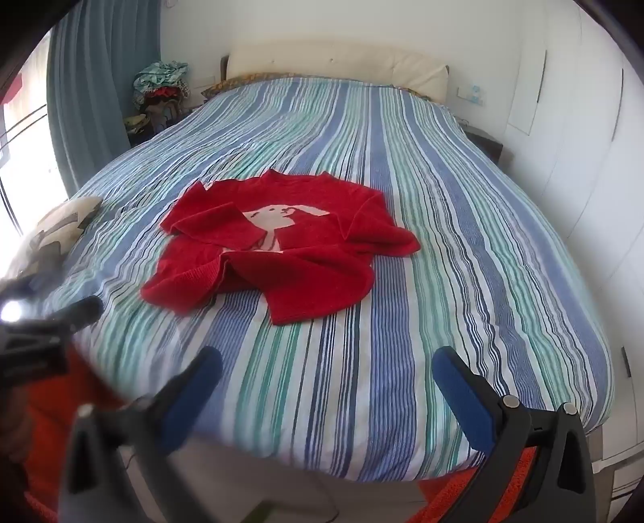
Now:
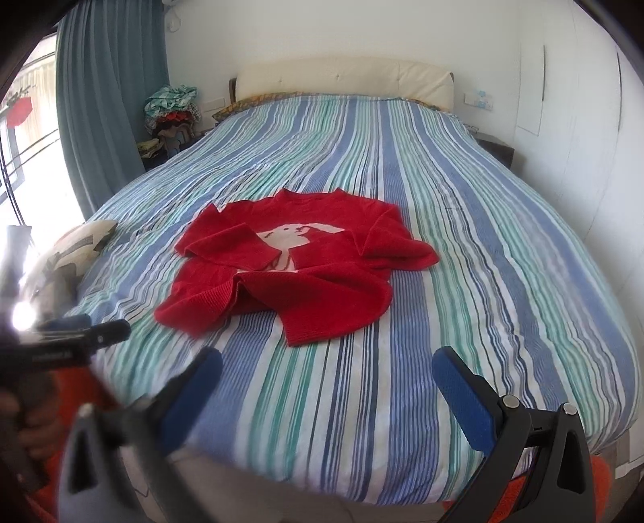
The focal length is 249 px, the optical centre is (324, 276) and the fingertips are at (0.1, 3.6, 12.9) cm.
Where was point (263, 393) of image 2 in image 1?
[248, 371]
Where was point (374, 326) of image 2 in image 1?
[356, 308]
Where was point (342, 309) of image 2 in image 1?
[326, 290]
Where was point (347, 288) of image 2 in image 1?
[331, 270]
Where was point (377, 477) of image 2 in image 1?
[358, 454]
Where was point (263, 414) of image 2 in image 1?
[248, 392]
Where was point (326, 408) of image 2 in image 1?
[309, 386]
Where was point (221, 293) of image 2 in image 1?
[208, 272]
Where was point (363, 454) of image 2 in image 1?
[344, 431]
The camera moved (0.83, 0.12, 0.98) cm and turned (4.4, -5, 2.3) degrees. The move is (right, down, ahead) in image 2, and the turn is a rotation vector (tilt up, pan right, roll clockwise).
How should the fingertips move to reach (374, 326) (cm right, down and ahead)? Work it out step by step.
In image 1: (356, 308)
Lens distortion: small
Without the rotation = (356, 308) rotated by (-4.4, 5, -2.3) degrees = (381, 327)
Disparity in x = 381 - 374 = 7 px, too small to triangulate
Estimated depth ≈ 30.3 cm
Right of the camera ≈ 6.3 cm
Down from the camera ≈ 6.3 cm
Offset = (right, down, depth) - fingertips = (6.3, 6.3, 30.3) - (0.1, 3.6, 12.9) = (6.2, 2.7, 17.4) cm
Would closing now pinch that exact spot? no
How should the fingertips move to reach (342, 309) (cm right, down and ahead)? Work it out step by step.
In image 1: (326, 290)
Lens distortion: small
Without the rotation = (326, 290) rotated by (-4.4, 5, -2.3) degrees = (349, 309)
Disparity in x = 349 - 342 = 7 px, too small to triangulate
Estimated depth ≈ 31.6 cm
Right of the camera = (x - centre x) * depth / focal length = (342 - 324) * 31.6 / 249 = 2.3 cm
Down from the camera = (y - centre y) * depth / focal length = (309 - 276) * 31.6 / 249 = 4.2 cm
Offset = (right, down, depth) - fingertips = (2.3, 4.2, 31.6) - (0.1, 3.6, 12.9) = (2.2, 0.6, 18.7) cm
Would closing now pinch that exact spot? no
